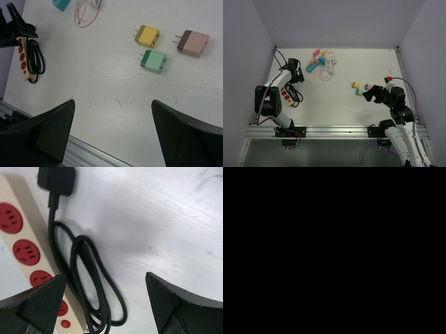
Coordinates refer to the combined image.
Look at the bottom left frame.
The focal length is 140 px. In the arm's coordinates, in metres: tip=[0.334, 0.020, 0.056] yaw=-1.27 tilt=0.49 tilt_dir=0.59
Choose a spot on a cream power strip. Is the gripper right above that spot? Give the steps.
Cream power strip: at (21, 236)
Going straight down, the gripper lands at: (112, 256)
Error right in the image ~ -0.109 m
Error up in the image ~ 0.033 m
Image right, in the arm's axes = (cos(yaw), sin(yaw)) = (cos(-1.27), sin(-1.27)) = (0.296, -0.955)
Image up, in the arm's axes = (-sin(yaw), cos(yaw)) = (0.955, 0.296)
Move = error right * image right + error up * image up = -0.109 * (0.296, -0.955) + 0.033 * (0.955, 0.296) = (-0.001, 0.114) m
Target = tip + move = (0.334, 0.020) + (-0.001, 0.114) = (0.333, 0.134) m
Distance to move = sqrt((-0.001)**2 + 0.114**2) = 0.114 m
Lined up (within 0.02 m)? 0.114 >= 0.02, so no
